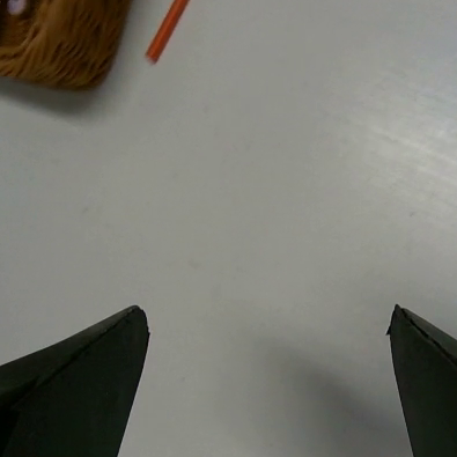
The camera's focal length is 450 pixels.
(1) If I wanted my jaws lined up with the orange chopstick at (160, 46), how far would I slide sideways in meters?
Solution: 0.081 metres left
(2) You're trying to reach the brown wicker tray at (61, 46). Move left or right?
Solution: Left
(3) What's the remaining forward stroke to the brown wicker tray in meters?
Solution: 0.198 metres
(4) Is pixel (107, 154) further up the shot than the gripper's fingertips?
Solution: Yes
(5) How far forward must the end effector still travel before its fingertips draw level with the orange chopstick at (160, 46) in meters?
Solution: 0.227 metres
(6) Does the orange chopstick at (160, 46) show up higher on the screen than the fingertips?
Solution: Yes
